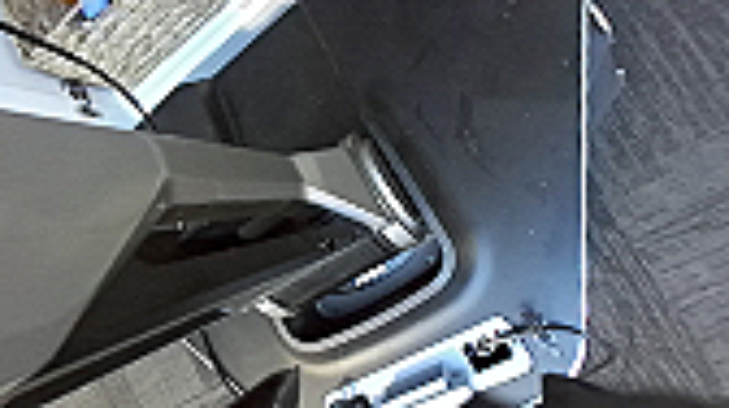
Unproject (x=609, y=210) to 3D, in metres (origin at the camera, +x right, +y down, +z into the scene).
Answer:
(0.417, 0.005, 0.615)

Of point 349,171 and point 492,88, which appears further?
point 492,88

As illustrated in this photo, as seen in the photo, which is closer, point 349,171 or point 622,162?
point 349,171

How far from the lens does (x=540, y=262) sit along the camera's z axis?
14.13 inches

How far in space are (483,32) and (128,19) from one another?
1.959 ft

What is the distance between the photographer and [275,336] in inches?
18.20

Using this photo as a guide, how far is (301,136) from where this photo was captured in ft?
1.635

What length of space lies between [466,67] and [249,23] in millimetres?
527

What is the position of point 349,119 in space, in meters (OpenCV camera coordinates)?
(-0.006, -0.109, 0.470)

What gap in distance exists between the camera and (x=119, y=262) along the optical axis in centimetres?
12.0

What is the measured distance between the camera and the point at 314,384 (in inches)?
17.31

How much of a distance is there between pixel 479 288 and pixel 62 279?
349 millimetres

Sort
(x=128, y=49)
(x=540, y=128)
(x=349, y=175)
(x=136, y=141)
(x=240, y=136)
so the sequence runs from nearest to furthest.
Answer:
1. (x=136, y=141)
2. (x=349, y=175)
3. (x=540, y=128)
4. (x=240, y=136)
5. (x=128, y=49)

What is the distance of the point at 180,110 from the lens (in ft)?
1.807

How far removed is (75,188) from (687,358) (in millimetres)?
811

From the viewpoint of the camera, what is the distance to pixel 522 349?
0.359m

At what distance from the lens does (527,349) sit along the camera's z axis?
1.175 feet

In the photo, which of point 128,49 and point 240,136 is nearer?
point 240,136

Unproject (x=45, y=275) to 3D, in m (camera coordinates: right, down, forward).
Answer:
(-0.080, 0.018, 0.097)

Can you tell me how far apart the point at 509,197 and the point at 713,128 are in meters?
0.449

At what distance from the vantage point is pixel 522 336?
360 millimetres

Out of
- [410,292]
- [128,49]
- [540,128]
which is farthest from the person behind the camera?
[128,49]

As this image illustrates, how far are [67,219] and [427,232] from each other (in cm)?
32.3
